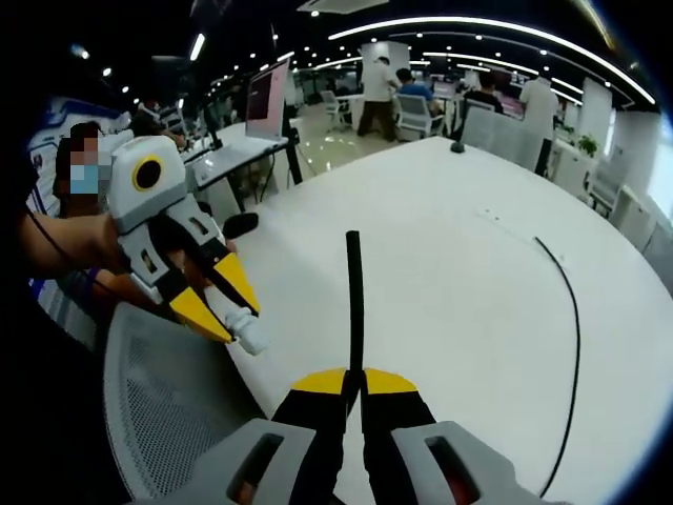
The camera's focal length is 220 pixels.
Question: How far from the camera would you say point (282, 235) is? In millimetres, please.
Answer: Approximately 464 mm.

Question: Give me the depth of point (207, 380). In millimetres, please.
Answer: Approximately 238 mm.

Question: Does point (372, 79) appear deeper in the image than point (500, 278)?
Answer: Yep.

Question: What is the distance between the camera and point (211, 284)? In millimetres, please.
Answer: Approximately 377 mm.

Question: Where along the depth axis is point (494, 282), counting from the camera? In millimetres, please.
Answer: Approximately 324 mm.

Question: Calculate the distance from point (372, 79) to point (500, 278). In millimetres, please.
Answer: Approximately 3455 mm.

